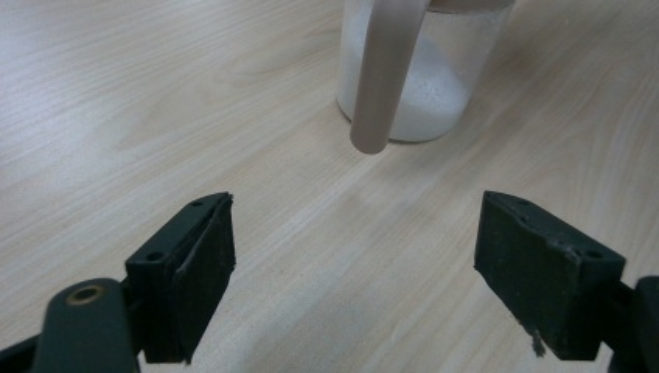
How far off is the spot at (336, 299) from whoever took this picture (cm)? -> 13.7
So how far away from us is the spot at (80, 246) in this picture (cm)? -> 14.4
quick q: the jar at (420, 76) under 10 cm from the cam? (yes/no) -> no
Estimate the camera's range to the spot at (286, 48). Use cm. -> 25.1
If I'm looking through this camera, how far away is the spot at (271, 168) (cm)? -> 17.8
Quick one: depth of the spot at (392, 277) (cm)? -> 14.5
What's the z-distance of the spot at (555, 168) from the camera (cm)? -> 19.1
